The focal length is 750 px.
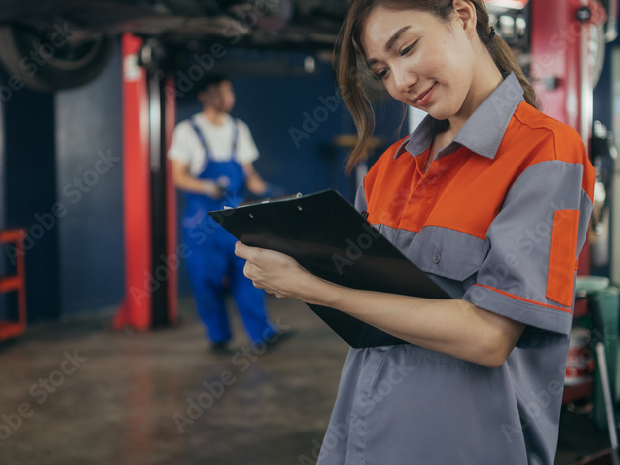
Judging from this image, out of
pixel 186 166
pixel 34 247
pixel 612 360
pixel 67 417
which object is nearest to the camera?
pixel 612 360

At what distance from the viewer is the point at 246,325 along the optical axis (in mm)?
4353

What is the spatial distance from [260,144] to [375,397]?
574 cm

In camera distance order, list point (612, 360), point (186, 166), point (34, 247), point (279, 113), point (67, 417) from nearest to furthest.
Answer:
point (612, 360)
point (67, 417)
point (186, 166)
point (34, 247)
point (279, 113)

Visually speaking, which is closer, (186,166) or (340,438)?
(340,438)

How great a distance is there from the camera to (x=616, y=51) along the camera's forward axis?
6.15 metres

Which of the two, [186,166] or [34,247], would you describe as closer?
[186,166]

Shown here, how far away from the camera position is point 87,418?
10.4 ft

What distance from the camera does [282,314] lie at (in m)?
5.46

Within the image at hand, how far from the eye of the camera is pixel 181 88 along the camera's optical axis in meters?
5.81

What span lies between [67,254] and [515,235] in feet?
15.8

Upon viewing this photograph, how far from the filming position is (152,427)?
3.07 m

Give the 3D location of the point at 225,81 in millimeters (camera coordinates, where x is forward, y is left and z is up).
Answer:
(4274, 490, 874)

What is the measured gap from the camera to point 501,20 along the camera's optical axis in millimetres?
4050

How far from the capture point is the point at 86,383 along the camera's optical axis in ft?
12.1

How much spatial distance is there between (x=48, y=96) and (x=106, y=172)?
70 centimetres

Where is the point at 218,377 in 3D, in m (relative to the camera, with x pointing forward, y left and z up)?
(3.77, 0.47, -0.74)

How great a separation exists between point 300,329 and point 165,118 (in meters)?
1.68

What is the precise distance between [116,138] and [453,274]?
4985mm

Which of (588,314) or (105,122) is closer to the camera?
(588,314)

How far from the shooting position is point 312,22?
3.80m

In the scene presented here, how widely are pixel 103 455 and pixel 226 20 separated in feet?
6.04

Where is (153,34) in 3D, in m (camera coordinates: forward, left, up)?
(4.17, 0.89, 1.12)
